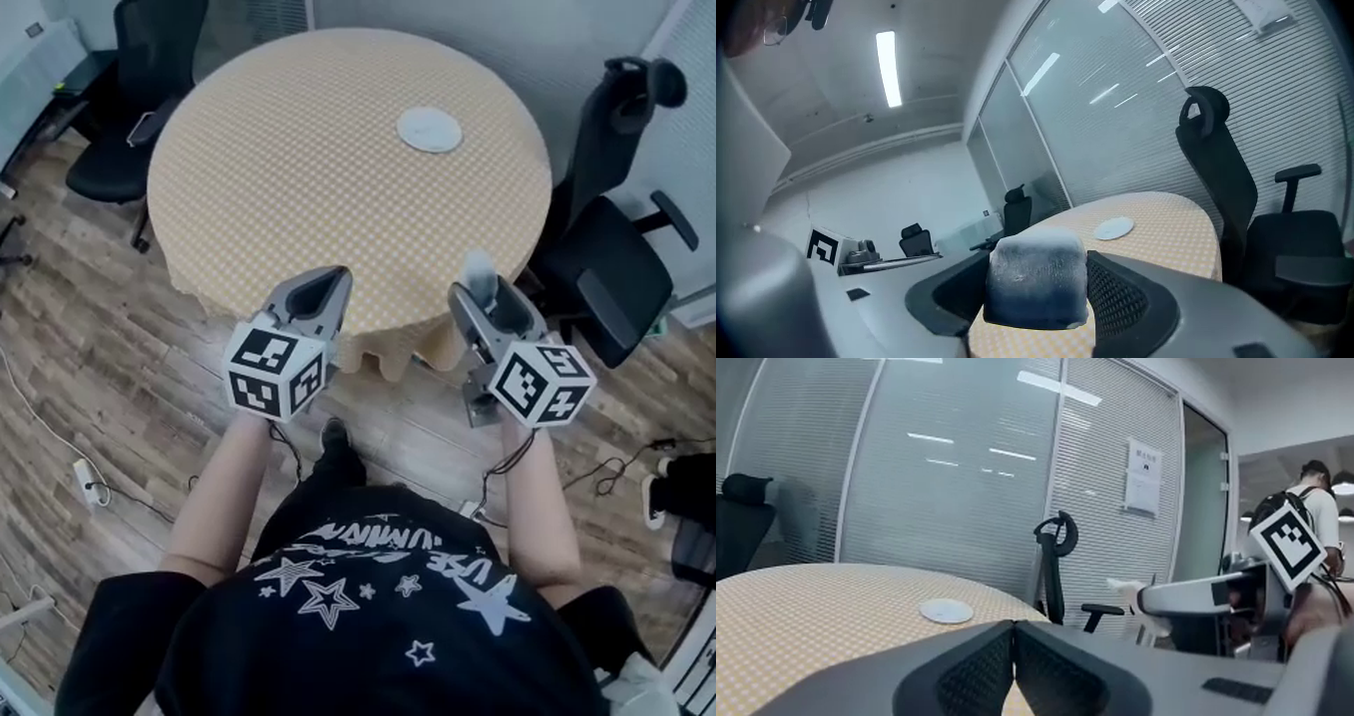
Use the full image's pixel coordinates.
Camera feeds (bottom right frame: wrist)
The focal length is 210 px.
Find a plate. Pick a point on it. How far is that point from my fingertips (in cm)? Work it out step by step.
Where the fingertips would meet: at (1019, 615), depth ~ 11.0 cm
Plate: at (948, 612), depth ~ 55.3 cm
Ahead = object depth - fingertip depth = 55.3 - 11.0 = 44.3 cm
Right of the fingertips ~ -17.0 cm
Down from the fingertips ~ 21.2 cm
Total distance = sqrt(ahead**2 + right**2 + down**2) = sqrt(44.3**2 + (-17.0)**2 + 21.2**2) = 52.0 cm
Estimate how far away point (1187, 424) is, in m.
1.425
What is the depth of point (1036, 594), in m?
1.155
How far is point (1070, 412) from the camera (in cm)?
118.4
